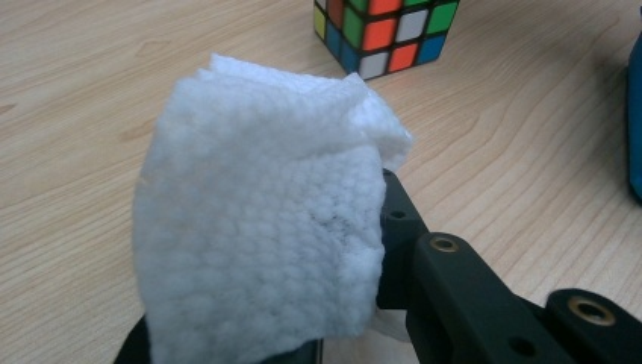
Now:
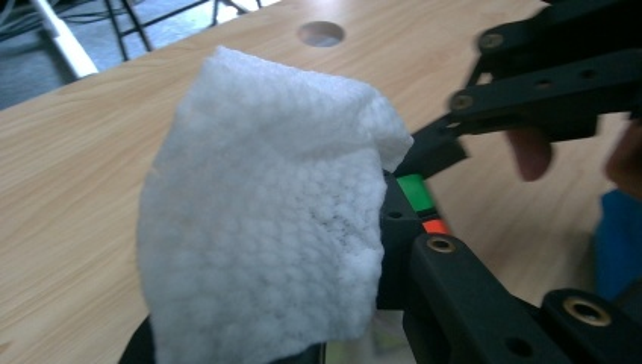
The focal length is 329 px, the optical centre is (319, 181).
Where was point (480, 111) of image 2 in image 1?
moved
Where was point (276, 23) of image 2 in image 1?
out of view
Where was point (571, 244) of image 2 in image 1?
[603, 72]
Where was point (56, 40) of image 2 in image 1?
out of view
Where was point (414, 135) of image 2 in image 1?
moved
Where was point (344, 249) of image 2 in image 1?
moved
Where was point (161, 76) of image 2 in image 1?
out of view
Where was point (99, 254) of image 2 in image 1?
[106, 49]
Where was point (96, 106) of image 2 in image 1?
out of view
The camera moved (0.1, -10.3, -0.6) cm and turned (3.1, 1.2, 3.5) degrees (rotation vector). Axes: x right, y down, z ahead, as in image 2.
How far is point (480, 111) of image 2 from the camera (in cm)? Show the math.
Same point in image 1: it moved, so can't triangulate
Estimated depth ≈ 10.6 cm
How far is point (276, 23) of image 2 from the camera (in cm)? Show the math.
Same point in image 1: out of view, so can't triangulate
Estimated depth ≈ 35.1 cm
